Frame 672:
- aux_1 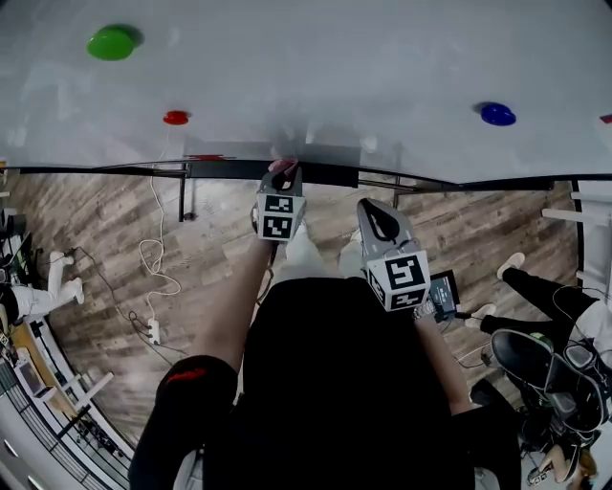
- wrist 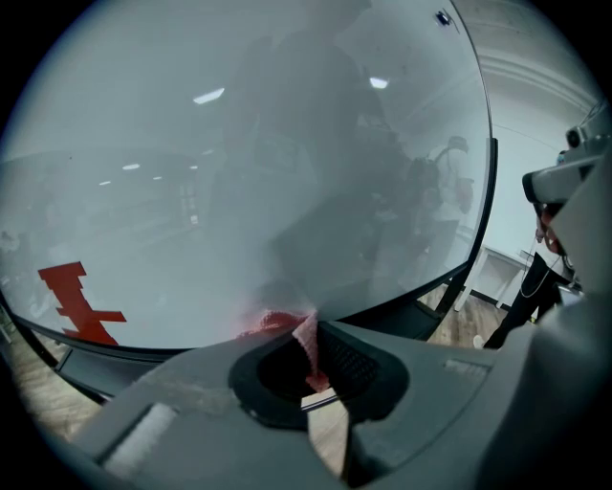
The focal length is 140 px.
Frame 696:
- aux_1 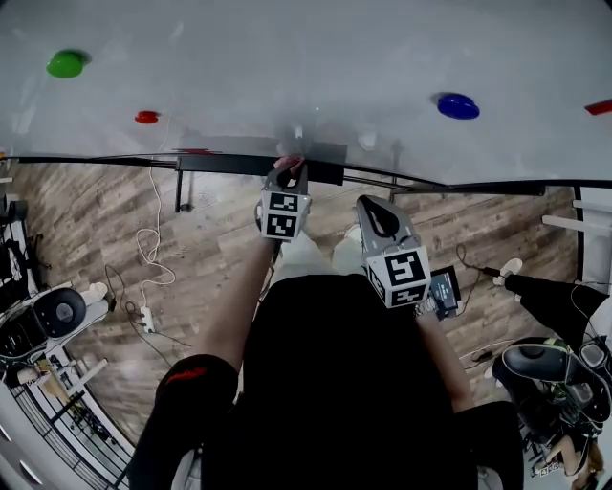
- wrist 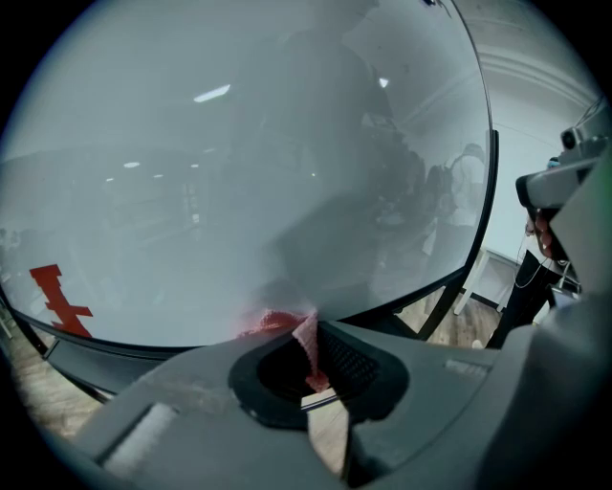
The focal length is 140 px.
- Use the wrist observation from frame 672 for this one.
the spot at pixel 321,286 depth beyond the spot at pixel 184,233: 36 millimetres
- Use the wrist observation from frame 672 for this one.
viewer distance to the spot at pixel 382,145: 101 millimetres
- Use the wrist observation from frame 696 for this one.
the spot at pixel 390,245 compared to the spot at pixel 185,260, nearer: the spot at pixel 185,260
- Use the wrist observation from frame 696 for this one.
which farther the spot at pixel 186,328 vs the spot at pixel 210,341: the spot at pixel 210,341
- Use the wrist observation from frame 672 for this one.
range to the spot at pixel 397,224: 126 millimetres
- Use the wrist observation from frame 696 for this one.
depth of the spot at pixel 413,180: 111 millimetres
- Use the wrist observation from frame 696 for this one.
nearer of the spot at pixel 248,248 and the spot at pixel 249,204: the spot at pixel 249,204
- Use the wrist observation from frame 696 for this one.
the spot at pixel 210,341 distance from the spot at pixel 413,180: 245 millimetres
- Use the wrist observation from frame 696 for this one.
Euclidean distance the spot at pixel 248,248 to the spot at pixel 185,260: 44 millimetres
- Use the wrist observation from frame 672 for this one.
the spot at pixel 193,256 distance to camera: 93 millimetres
